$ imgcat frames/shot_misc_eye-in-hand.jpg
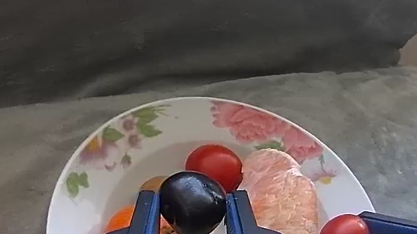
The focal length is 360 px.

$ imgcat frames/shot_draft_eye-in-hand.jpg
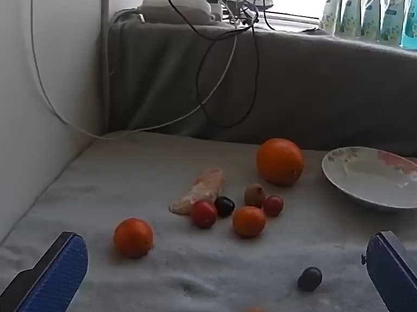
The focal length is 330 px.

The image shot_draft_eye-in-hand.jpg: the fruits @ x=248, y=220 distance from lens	35 cm
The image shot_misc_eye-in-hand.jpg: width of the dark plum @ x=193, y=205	2 cm
